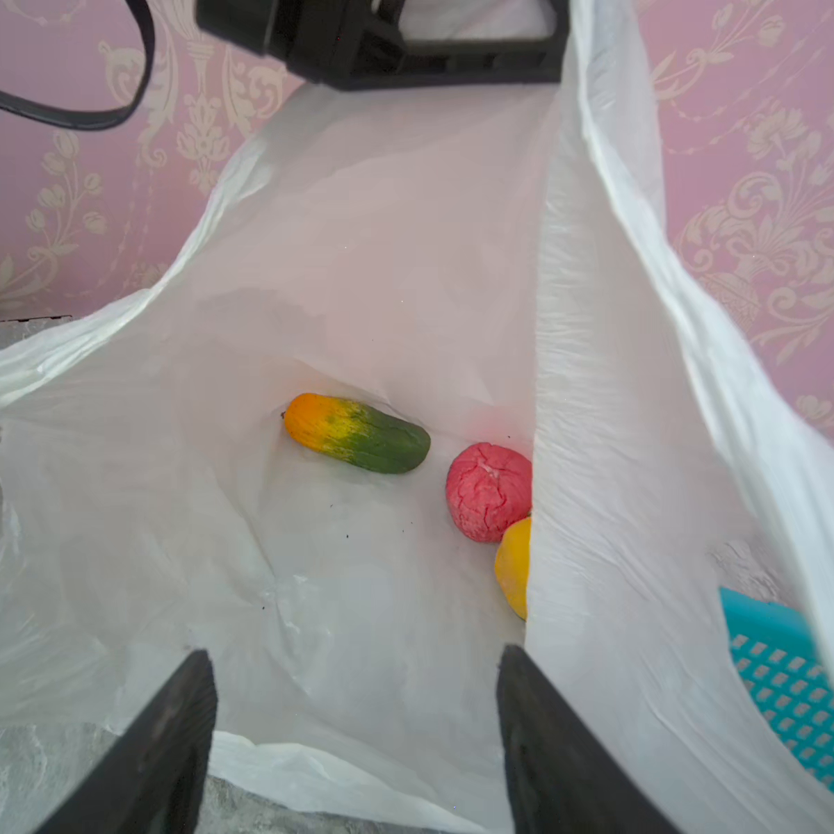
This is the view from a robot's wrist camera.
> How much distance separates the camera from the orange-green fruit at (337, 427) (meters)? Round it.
Approx. 0.39 m
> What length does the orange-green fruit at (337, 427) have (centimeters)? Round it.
Approx. 12 cm
